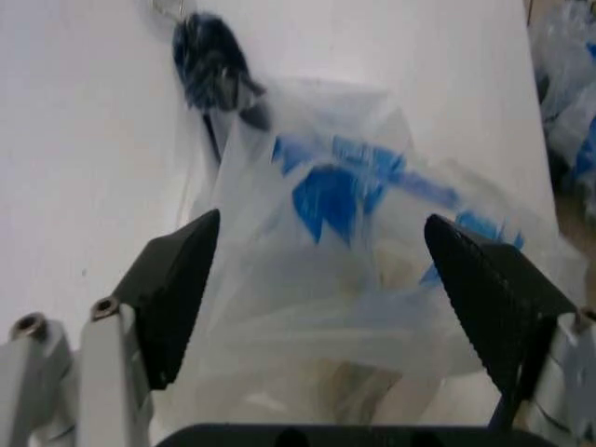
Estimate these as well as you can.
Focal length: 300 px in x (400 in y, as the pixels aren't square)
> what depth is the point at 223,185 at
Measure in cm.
It's roughly 23.4 centimeters from the lens.
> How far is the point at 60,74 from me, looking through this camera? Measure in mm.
About 186 millimeters from the camera.
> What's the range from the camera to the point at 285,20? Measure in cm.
26.3 centimeters from the camera.
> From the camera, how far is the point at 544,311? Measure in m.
Depth: 0.078 meters.
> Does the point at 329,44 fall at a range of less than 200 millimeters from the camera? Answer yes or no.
No.
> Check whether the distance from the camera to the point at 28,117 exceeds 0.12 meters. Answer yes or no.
Yes.
